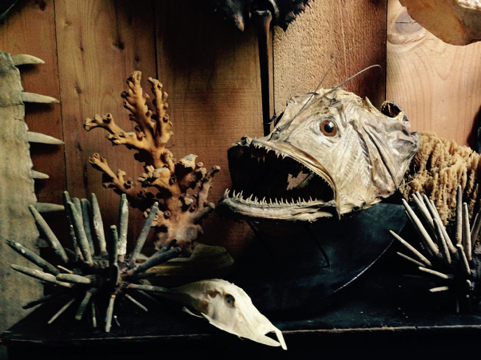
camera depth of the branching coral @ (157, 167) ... 78 cm
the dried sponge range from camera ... 79 cm
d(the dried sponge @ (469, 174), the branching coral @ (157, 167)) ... 40 cm
